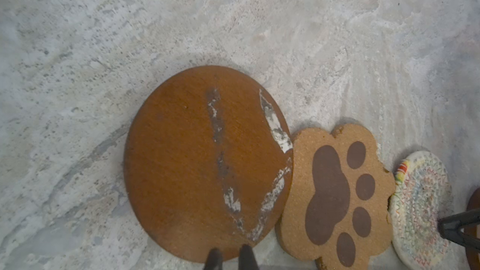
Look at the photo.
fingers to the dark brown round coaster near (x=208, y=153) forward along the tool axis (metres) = 0.061
